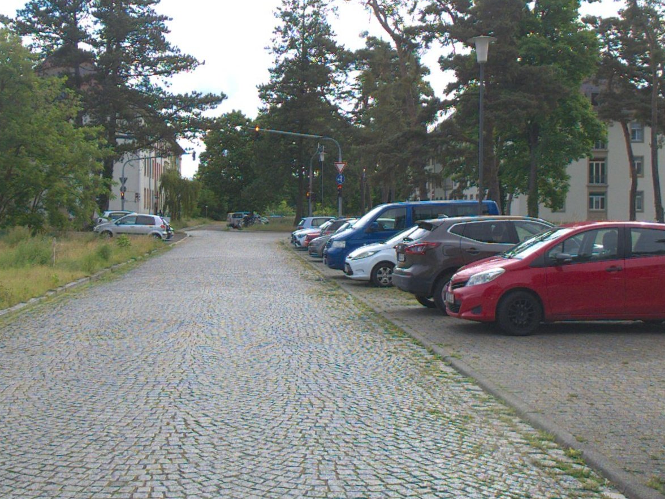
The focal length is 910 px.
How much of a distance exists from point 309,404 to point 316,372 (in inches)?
63.4

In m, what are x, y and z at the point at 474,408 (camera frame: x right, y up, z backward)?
(1.21, -1.29, -7.97)

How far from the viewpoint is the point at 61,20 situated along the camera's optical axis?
60699 millimetres

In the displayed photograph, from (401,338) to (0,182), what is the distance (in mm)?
35939

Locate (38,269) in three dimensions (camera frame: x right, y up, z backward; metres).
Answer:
(-7.25, -0.47, -22.10)

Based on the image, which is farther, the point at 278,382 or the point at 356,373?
the point at 356,373

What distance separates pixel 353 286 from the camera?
21567mm

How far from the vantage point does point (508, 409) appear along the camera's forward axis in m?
8.00

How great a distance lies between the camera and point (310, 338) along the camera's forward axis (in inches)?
460

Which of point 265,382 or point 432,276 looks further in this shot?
point 432,276

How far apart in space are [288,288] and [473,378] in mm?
11179

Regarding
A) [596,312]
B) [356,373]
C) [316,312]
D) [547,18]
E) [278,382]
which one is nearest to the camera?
[278,382]

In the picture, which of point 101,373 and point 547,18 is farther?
point 547,18

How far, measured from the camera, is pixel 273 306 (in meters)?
15.6

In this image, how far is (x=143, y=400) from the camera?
768 centimetres

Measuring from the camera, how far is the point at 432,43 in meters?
47.4

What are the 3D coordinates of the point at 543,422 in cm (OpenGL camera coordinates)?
(167, -130, -745)

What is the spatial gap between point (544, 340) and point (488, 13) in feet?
129

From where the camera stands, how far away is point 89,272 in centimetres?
2277

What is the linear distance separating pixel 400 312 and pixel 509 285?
10.6ft

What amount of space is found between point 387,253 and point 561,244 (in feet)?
29.3

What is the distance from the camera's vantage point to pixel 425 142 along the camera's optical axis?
158ft

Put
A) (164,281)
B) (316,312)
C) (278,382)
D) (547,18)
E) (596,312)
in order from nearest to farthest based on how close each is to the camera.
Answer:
(278,382), (596,312), (316,312), (164,281), (547,18)
